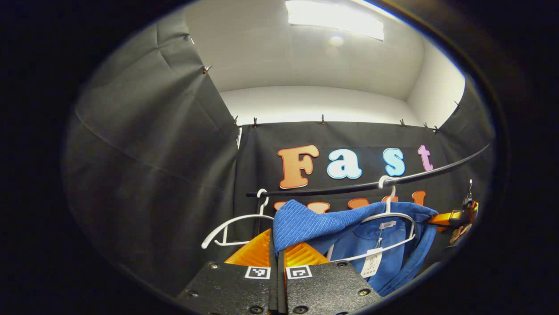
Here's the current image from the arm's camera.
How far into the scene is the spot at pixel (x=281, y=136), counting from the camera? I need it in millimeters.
1086 mm.

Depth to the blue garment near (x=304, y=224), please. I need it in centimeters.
12.8 cm.

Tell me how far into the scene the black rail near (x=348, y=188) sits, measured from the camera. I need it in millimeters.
285 mm.

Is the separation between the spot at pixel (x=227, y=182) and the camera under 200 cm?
Yes.

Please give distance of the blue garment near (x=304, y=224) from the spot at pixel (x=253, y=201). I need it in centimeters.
82.5 cm.

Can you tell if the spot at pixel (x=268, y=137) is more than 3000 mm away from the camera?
No.

